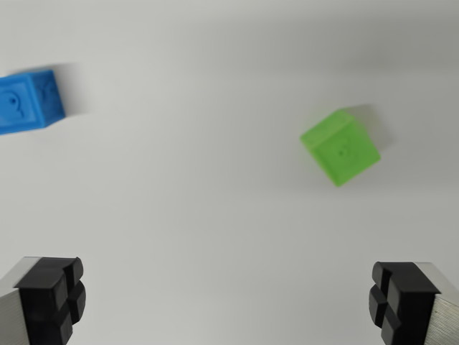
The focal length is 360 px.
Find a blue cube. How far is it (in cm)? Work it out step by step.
Pixel: (29, 101)
Edges: (23, 73), (33, 129)
Apparent size = sqrt((33 - 23)^2 + (129 - 73)^2) = 57 px
Actual size ≈ 5.3 cm
Depth = focal length * actual size / apparent size = 360 * 5.3 / 57 = 33.5 cm
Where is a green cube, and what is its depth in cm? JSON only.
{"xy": [340, 146], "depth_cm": 37.0}
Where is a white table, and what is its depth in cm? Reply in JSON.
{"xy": [201, 187], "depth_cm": 43.3}
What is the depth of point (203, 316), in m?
0.492
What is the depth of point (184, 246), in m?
0.458
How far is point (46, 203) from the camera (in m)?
0.436
